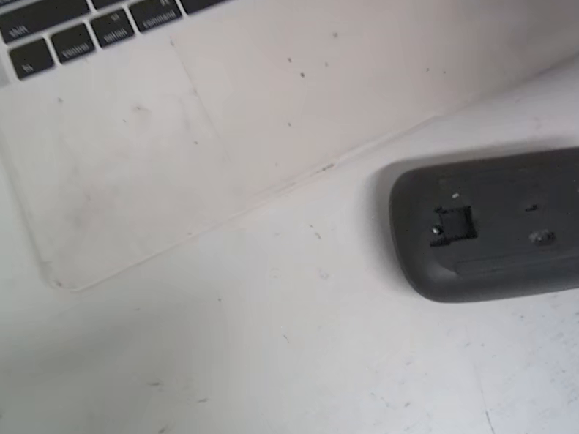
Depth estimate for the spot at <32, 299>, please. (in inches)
approx. 7.5 in
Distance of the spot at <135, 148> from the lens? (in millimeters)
approx. 208 mm
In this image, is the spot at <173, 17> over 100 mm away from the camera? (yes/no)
yes
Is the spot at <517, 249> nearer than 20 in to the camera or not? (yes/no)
yes
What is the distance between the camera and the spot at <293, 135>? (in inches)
approx. 8.6 in
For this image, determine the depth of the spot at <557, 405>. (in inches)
approx. 8.2 in
